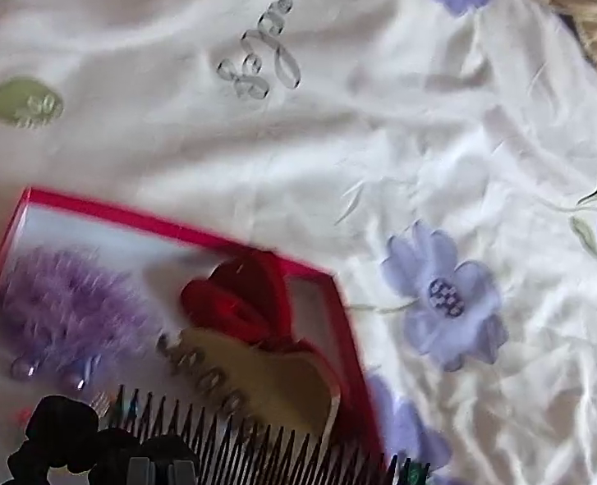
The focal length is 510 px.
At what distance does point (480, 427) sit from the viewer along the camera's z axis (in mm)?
380

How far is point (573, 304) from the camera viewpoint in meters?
0.64

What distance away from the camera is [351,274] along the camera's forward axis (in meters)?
0.41

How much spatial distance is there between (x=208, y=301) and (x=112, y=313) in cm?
7.2

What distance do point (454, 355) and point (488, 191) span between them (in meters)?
0.23

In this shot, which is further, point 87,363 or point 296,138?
point 296,138

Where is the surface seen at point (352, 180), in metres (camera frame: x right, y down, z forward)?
(0.052, -0.058, 0.474)

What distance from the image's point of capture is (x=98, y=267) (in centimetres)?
24.4

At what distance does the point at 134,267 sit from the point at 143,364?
73 millimetres

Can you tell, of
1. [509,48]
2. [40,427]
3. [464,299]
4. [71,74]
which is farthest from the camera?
[509,48]

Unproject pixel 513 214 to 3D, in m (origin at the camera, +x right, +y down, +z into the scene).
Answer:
(0.275, -0.046, 0.604)

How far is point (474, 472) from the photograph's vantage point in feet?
1.10

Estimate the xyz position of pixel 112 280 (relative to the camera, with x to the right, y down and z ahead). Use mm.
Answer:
(-93, 18, 242)

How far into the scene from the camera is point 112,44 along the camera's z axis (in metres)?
0.40

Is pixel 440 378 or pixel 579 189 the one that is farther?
pixel 579 189

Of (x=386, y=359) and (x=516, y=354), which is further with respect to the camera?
(x=516, y=354)

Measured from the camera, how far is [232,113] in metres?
0.43

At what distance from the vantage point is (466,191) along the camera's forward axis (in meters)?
0.56

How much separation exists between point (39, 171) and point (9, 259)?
9.3 centimetres

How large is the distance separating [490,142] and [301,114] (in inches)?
10.11

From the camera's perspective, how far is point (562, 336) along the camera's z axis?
56.0 centimetres

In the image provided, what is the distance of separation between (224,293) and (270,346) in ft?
0.14

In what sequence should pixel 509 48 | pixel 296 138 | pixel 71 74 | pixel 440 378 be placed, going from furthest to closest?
pixel 509 48, pixel 296 138, pixel 440 378, pixel 71 74
